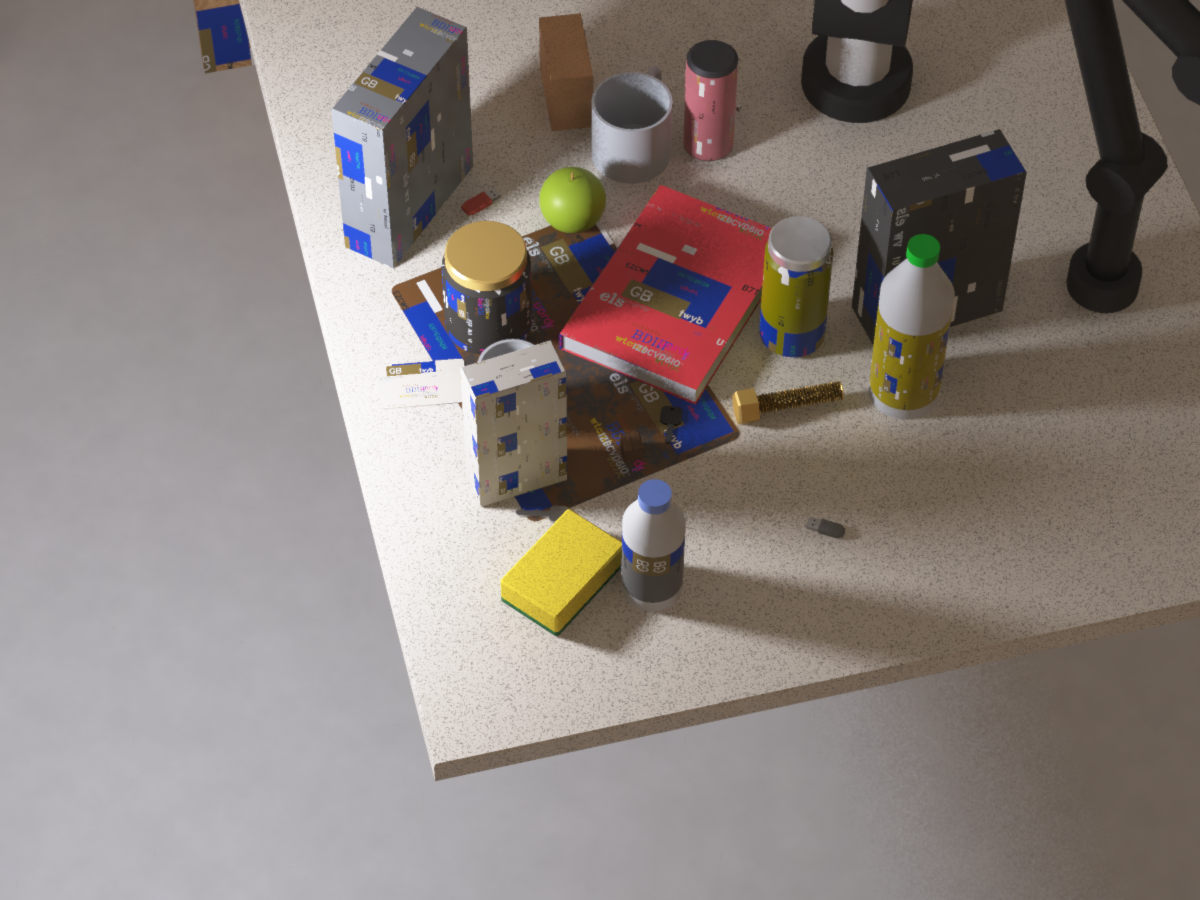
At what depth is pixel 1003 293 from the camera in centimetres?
303.8

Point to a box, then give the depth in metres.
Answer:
(949,210), 2.895 metres

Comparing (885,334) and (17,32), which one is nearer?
(885,334)

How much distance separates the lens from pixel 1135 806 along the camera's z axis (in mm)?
3608

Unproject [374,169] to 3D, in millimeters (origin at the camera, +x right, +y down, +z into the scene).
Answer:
(-221, -275, 2980)

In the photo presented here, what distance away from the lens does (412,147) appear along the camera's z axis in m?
3.009

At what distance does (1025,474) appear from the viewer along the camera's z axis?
9.656 ft

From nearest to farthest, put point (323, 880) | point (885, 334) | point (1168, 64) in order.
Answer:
point (885, 334) → point (323, 880) → point (1168, 64)

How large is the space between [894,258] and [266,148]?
59.69 inches

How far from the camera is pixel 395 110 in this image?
2.941 meters

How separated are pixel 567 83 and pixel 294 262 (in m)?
1.031

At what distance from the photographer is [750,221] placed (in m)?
3.100

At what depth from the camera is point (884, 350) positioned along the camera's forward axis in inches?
114.79

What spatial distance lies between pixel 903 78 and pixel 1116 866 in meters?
0.989

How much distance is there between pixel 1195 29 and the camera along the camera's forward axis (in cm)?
273.8

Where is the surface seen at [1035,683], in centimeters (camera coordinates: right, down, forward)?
(53.1, 28.5, 370.9)

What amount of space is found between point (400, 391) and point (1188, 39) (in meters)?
0.832

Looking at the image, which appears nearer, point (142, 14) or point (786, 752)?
point (786, 752)
